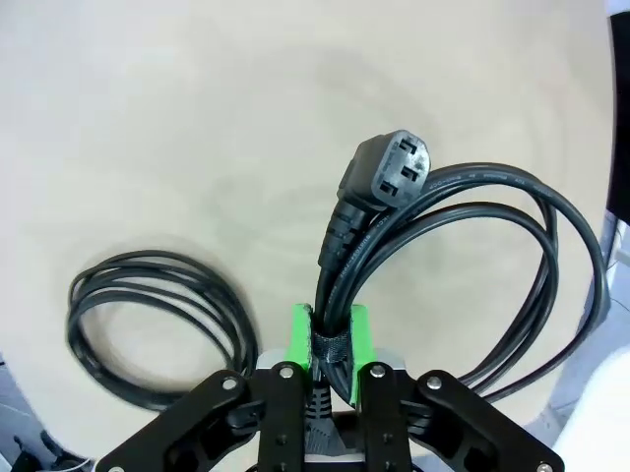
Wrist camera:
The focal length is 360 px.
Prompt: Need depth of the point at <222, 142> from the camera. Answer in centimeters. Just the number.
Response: 21

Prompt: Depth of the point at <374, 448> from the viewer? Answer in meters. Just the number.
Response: 0.08

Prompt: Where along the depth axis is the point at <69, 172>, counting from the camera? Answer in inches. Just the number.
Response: 8

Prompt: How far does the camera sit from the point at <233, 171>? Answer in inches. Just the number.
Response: 8

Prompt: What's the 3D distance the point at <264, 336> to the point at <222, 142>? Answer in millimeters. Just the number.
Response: 143

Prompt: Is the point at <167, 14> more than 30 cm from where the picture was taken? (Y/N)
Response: N

